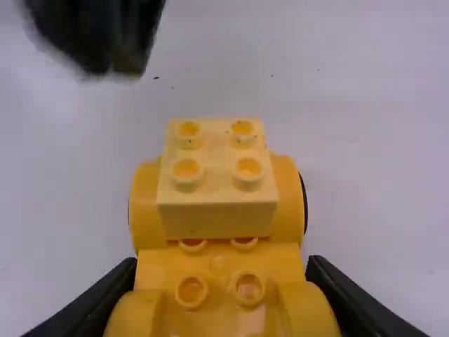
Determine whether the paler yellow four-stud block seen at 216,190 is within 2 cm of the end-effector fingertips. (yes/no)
no
